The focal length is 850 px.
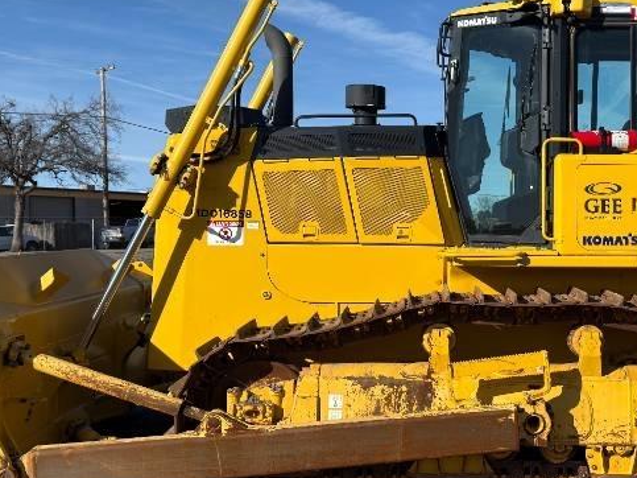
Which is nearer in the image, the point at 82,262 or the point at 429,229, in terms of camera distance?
the point at 429,229

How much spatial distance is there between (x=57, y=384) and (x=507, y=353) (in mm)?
2903

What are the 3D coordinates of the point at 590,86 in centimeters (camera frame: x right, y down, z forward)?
(181, -102, 544)

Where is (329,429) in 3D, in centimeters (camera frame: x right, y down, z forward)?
(7, 107, 480)

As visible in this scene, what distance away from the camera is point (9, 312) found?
18.0 ft

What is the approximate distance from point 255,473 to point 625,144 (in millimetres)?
2949

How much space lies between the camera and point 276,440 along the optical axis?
483 centimetres

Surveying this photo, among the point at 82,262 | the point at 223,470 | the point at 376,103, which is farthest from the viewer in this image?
the point at 82,262

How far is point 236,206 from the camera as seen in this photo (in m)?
5.68

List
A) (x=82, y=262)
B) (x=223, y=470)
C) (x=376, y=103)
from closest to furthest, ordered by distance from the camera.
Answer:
(x=223, y=470) < (x=376, y=103) < (x=82, y=262)

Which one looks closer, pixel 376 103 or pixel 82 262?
pixel 376 103

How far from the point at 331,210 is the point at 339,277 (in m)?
0.44

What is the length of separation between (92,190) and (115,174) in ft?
45.1

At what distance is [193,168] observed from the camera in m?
5.72

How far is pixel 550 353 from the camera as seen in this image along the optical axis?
5.23 meters

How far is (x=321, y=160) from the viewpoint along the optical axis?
5564 millimetres

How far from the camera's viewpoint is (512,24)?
216 inches

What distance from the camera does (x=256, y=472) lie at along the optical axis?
4857mm

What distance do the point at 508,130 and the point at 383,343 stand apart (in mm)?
1618

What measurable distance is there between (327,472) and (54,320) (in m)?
2.08

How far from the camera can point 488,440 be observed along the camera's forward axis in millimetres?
4706

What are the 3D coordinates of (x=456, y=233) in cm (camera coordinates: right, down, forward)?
(89, -4, 538)
